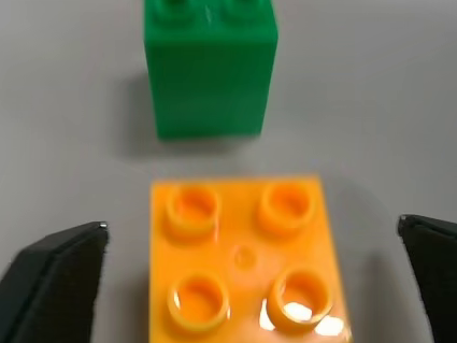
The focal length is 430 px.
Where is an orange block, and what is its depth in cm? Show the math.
Position in the image: (250, 306)
Endpoints: (150, 283), (339, 276)
Size in the image = √((339 - 150)² + (283 - 276)²) = 189 px
Physical size ≈ 3.6 cm
Depth = focal length · physical size / size in the image = 430 · 3.6 / 189 = 8.2 cm
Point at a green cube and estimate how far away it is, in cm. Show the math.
Position in the image: (211, 25)
Endpoints: (145, 45), (275, 45)
Size in the image = 275 - 145 = 130 px
Physical size ≈ 3.1 cm
Depth = focal length · physical size / size in the image = 430 · 3.1 / 130 = 10.3 cm
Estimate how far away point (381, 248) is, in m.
0.110
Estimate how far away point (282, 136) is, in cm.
13.0
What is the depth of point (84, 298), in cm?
8.7
